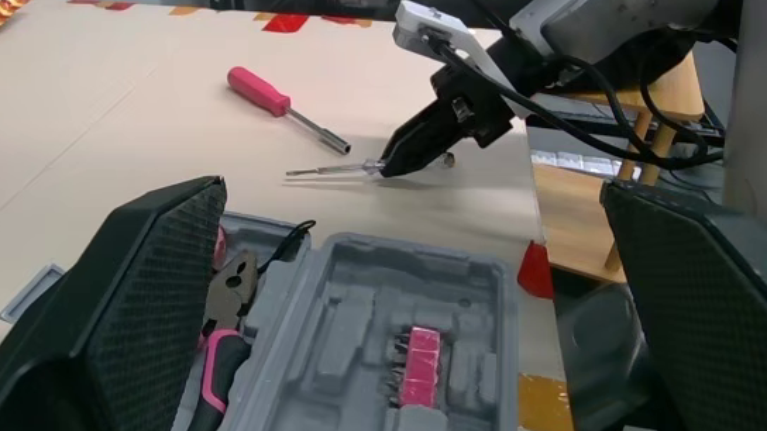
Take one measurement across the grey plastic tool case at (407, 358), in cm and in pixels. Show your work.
True span ≈ 14.1 cm
Edge pixels: (250, 358), (516, 358)
Apparent span = 516 - 250 = 266 px
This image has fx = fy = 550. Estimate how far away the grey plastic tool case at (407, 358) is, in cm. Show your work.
Distance from the camera = focal length * true span / apparent span = 550 * 14.1 / 266 = 29.2 cm
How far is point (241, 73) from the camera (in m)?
0.54
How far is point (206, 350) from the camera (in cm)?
28.8
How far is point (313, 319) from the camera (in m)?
0.31
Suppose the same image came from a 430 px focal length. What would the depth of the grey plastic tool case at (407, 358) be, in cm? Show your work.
Distance from the camera = focal length * true span / apparent span = 430 * 14.1 / 266 = 22.8 cm
